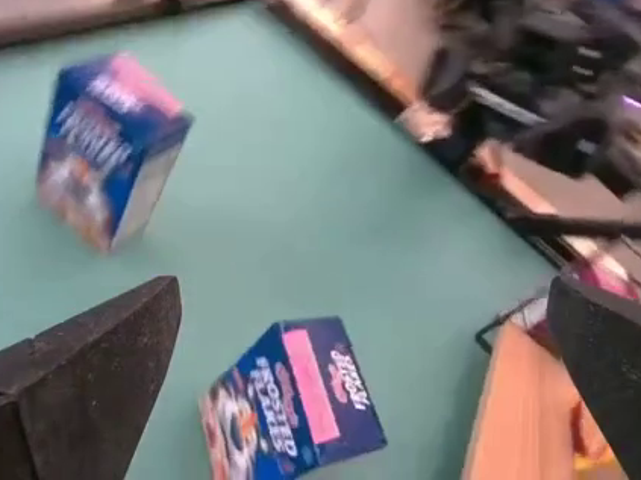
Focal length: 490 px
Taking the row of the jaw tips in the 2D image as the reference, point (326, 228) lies above it.
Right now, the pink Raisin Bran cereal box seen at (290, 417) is 158 millimeters from the gripper tips.
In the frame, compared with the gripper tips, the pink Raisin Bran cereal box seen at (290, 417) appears lower.
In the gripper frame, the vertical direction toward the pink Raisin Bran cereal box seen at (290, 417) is down.
